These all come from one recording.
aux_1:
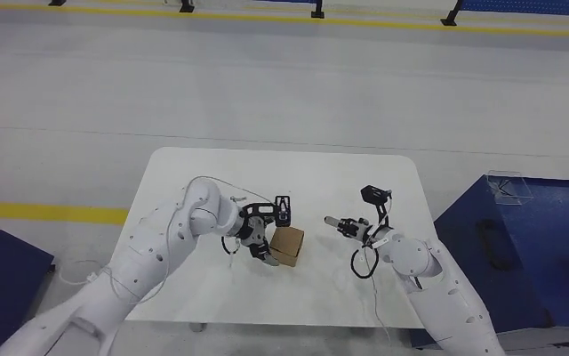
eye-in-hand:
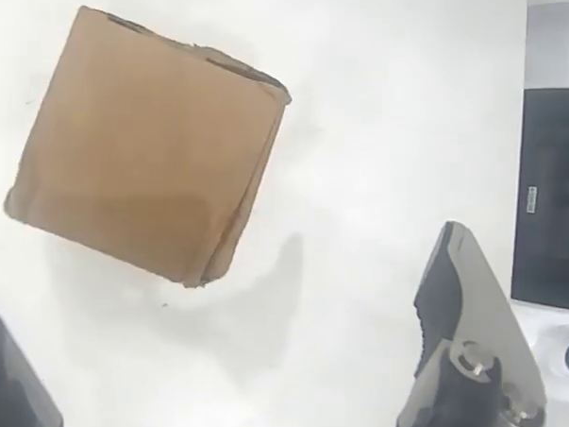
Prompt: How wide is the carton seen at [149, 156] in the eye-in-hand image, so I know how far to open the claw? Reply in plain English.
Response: A grasp on the carton seen at [149, 156] in the eye-in-hand image requires a jaw opening of about 8.2 cm.

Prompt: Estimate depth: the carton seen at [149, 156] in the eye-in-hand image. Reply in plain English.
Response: Measured from the camera, the carton seen at [149, 156] in the eye-in-hand image is 15.9 cm away.

